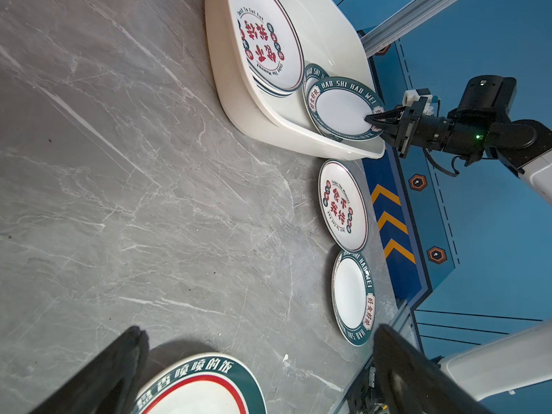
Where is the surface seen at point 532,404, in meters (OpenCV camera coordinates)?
(0.606, 0.438, 0.618)

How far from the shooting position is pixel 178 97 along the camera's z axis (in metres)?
0.304

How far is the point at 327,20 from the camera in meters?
0.549

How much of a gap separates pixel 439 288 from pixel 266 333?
60.1cm

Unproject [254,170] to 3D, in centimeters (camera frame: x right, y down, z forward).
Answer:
(-3.7, -5.5, 38.3)

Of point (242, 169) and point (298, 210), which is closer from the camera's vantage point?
point (242, 169)

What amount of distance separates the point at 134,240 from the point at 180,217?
0.181ft

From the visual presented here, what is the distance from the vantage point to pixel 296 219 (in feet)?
1.439

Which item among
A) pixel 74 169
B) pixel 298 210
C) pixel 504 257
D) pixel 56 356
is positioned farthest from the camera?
pixel 504 257

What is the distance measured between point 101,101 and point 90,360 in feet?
0.760

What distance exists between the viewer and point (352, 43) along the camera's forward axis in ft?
1.977

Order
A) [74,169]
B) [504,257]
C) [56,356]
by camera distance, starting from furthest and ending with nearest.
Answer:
[504,257] > [74,169] > [56,356]

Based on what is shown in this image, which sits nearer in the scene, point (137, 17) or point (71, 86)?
point (71, 86)

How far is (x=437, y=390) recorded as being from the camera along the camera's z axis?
69mm

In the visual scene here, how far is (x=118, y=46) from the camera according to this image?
0.258m

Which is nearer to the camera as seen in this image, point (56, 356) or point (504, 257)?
point (56, 356)

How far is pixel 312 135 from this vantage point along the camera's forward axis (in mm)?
355

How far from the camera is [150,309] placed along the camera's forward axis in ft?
0.776

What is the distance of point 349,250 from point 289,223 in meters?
0.161

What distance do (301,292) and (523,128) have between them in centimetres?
41.3

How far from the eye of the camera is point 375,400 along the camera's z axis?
0.478 m

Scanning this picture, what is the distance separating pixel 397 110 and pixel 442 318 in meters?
0.566

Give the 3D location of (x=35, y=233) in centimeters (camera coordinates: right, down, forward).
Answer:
(-19.9, 2.0, 18.3)
